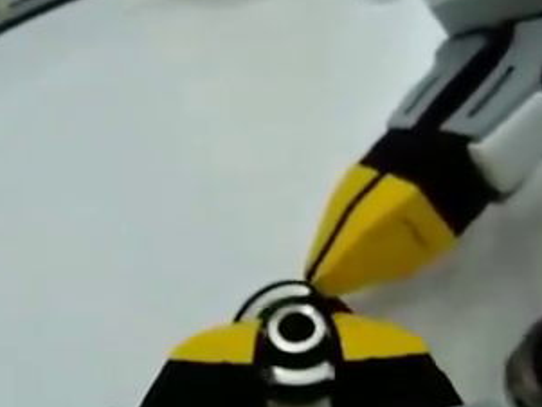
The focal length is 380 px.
the held wheel at pixel <299, 332> depth value	13.0 centimeters
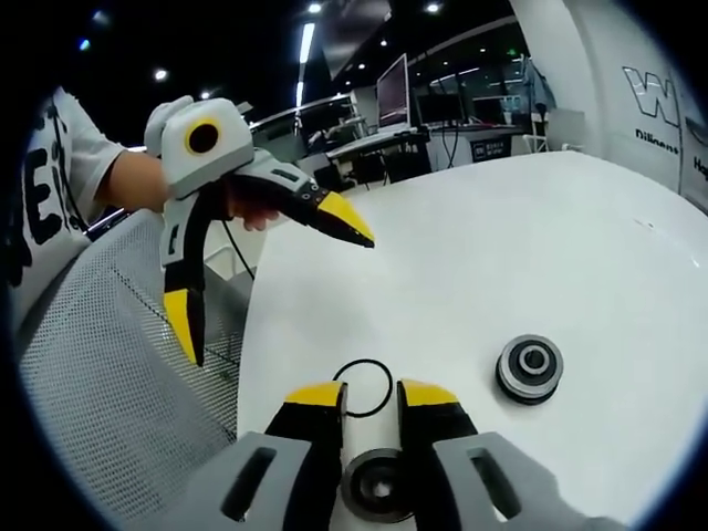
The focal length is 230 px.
pixel <446, 279> depth value	20.7 centimeters
